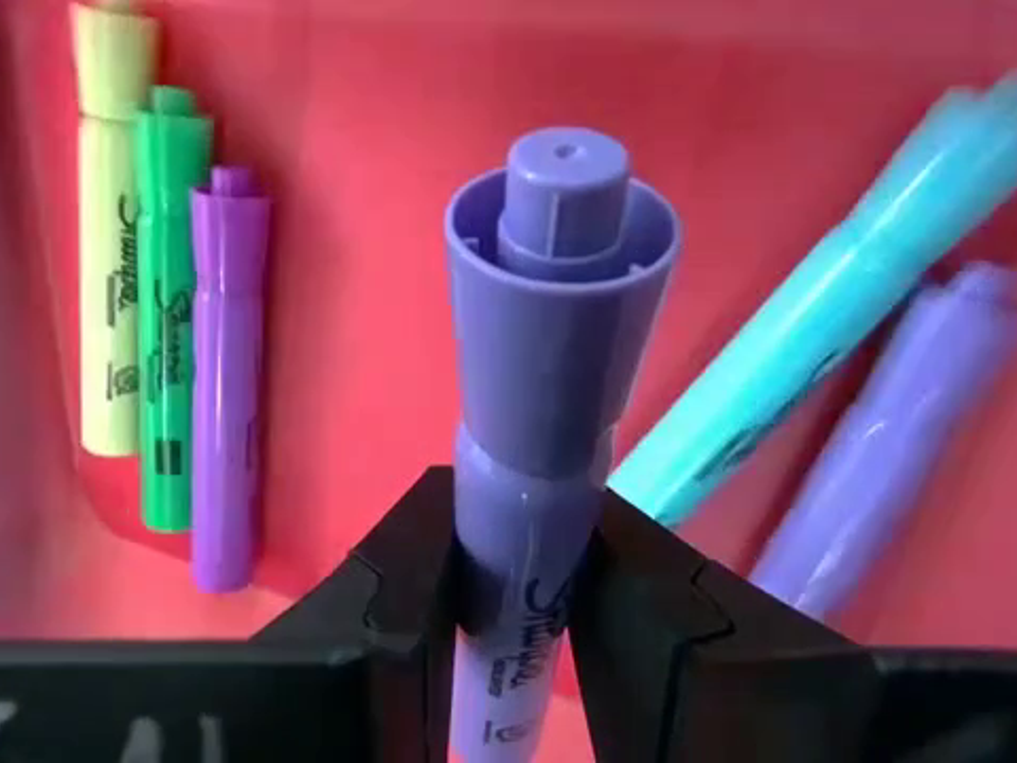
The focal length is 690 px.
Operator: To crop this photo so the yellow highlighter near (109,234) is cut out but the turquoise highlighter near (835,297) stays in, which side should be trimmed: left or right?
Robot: left
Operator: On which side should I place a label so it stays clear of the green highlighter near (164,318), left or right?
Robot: right
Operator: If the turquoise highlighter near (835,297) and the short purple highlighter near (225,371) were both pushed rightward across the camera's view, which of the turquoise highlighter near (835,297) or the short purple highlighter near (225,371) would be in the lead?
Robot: the turquoise highlighter
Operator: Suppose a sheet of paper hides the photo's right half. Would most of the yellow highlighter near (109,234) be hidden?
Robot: no
